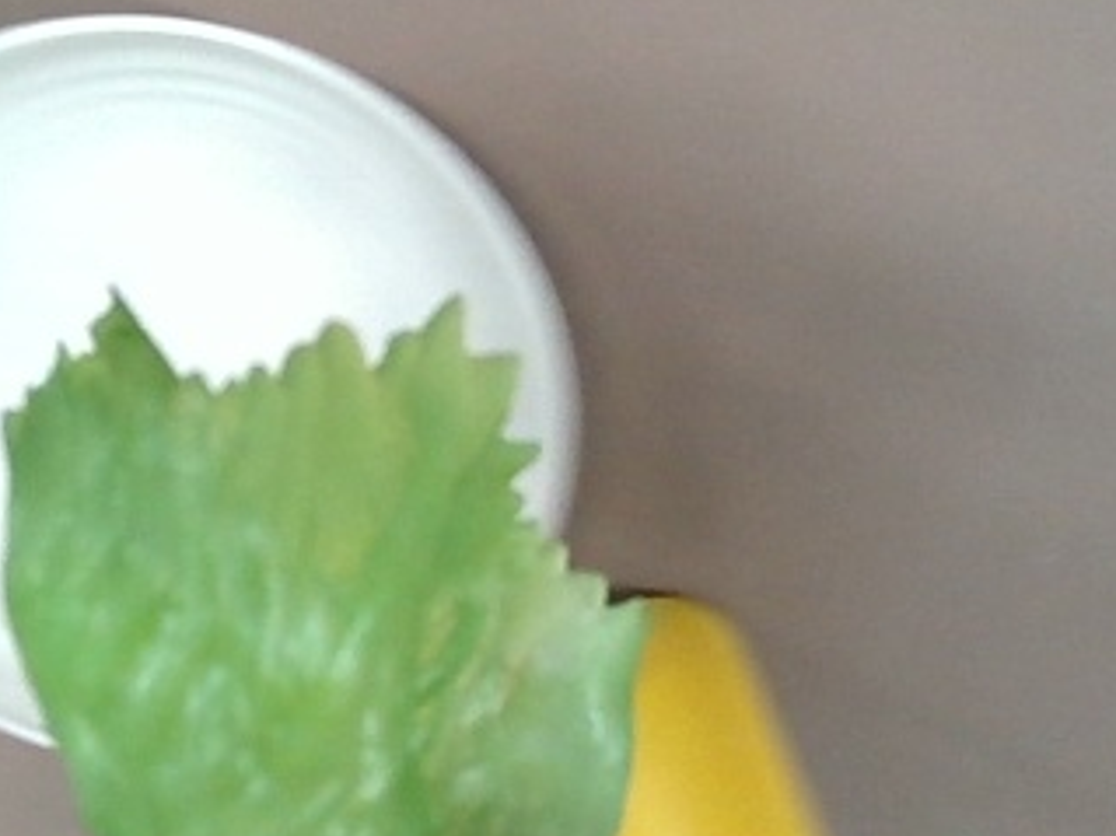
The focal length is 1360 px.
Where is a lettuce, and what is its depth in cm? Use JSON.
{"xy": [327, 704], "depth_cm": 11.1}
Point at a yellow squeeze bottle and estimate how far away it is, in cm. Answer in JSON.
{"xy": [732, 816], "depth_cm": 28.9}
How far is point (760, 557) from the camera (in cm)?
37.2
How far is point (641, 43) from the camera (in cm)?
31.8
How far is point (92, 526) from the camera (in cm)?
11.7
